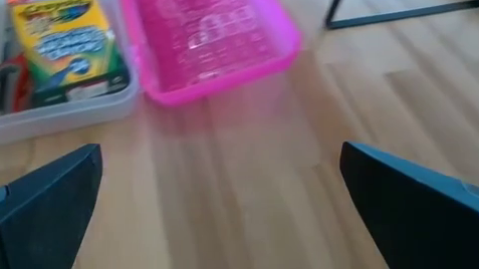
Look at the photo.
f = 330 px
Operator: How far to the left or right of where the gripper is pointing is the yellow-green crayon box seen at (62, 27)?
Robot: Left: 120 millimeters
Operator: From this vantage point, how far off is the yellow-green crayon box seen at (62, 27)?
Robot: 269 millimeters
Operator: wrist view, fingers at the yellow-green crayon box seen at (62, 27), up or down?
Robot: Up
